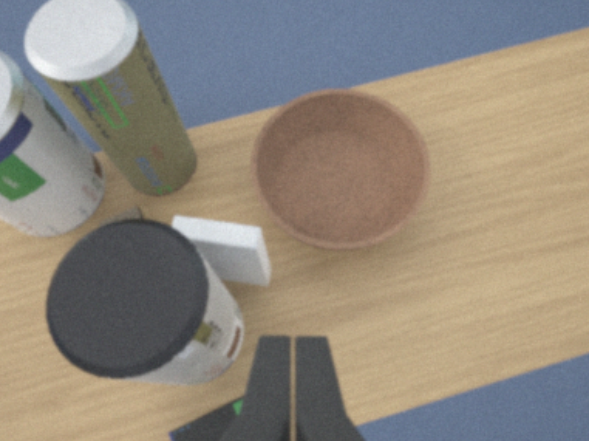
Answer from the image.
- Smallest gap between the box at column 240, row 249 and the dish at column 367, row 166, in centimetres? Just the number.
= 1.9
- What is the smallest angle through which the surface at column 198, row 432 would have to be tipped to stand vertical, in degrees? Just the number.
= 90
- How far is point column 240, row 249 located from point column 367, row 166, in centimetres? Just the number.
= 13.7
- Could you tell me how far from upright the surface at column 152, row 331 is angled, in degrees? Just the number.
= 90
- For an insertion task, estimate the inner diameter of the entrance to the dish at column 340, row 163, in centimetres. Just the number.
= 11.0
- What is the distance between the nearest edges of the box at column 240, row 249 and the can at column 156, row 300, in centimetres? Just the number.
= 0.4
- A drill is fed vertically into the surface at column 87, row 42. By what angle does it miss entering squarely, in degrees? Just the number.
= 0
